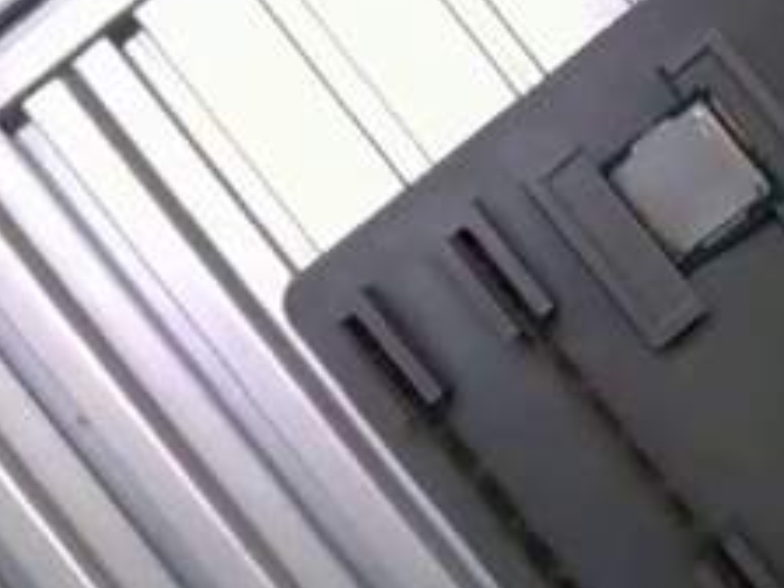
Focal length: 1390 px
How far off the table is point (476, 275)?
It's 1.9 cm up.

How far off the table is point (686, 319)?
Its height is 1.6 cm.

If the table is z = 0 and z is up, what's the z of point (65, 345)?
Its height is 0.0 cm.

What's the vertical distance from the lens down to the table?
It's 37.6 cm up.

